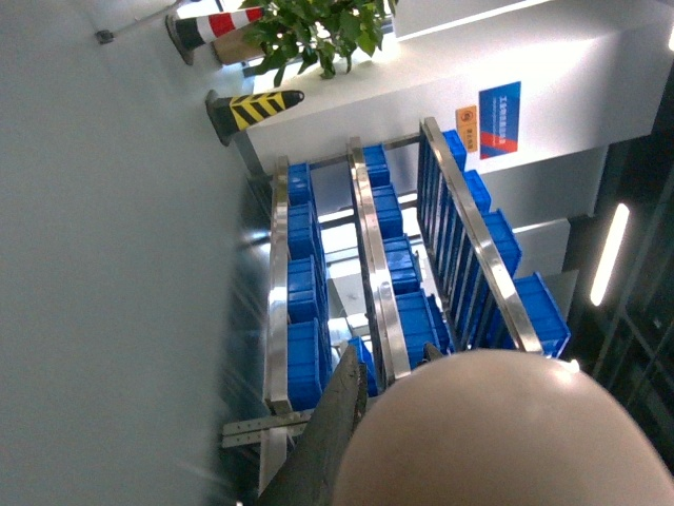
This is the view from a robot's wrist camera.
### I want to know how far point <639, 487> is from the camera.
Around 0.065 m.

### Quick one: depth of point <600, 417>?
Around 0.069 m.

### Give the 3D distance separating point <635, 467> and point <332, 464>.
Around 0.049 m.

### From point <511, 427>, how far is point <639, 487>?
Around 0.020 m.

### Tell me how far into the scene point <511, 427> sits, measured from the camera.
Around 0.070 m.

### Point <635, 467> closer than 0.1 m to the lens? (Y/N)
Y.

